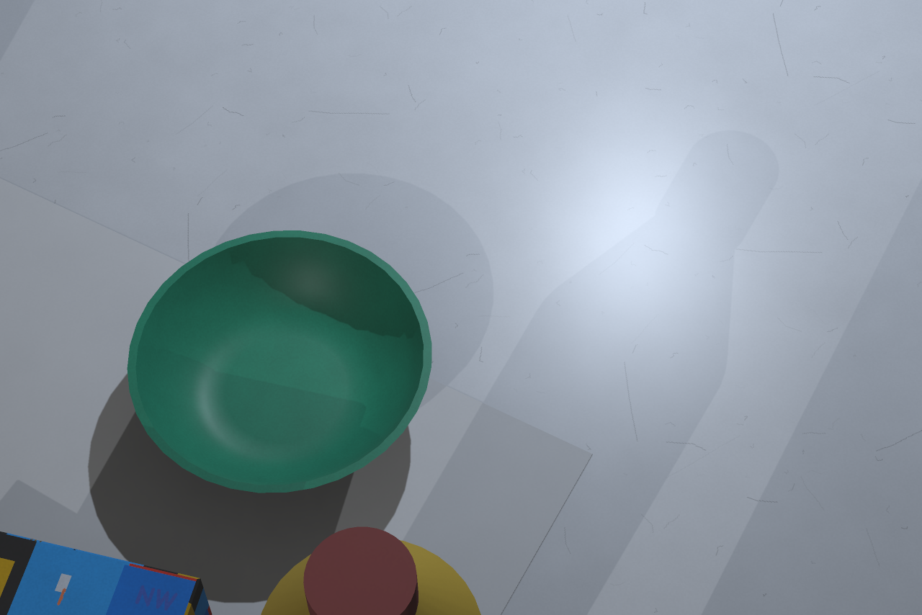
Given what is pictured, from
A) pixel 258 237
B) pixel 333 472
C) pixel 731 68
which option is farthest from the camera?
pixel 731 68

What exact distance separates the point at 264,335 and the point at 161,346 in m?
0.040

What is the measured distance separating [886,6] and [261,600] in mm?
358

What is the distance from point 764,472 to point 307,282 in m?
0.180

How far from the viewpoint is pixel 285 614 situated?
538 mm

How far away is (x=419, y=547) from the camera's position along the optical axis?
1.844ft

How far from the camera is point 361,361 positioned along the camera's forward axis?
70.8cm

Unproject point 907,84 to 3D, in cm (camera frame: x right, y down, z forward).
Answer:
(17.9, -9.0, 77.7)

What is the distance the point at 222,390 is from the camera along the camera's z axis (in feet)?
2.306

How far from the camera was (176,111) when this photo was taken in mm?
777

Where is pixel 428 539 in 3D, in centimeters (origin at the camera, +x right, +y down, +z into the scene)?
(-1.1, 8.1, 67.4)

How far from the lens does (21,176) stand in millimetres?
761

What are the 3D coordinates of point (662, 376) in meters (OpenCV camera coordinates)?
(0.074, 0.025, 0.708)

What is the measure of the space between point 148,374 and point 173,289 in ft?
0.111

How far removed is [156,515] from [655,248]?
213mm

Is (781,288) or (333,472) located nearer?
(333,472)

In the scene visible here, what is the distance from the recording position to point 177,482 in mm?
688

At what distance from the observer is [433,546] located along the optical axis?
0.673 meters

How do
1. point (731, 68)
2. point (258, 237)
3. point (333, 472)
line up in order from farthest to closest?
point (731, 68) > point (258, 237) > point (333, 472)

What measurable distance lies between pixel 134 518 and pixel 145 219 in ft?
0.421

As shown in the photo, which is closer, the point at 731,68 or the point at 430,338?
the point at 430,338

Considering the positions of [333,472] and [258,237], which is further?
[258,237]

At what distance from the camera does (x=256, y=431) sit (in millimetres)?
694
